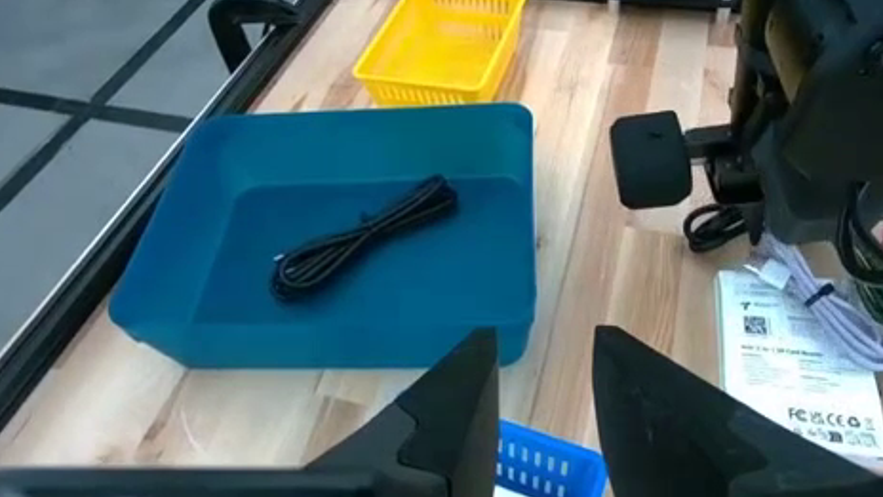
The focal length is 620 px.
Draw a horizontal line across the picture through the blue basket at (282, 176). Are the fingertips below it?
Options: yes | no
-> yes
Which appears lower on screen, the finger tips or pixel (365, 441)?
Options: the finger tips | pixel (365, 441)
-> pixel (365, 441)
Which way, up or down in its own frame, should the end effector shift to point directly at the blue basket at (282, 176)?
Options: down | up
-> down
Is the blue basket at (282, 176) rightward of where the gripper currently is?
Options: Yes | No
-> No
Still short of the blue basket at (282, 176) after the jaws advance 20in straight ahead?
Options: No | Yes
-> No
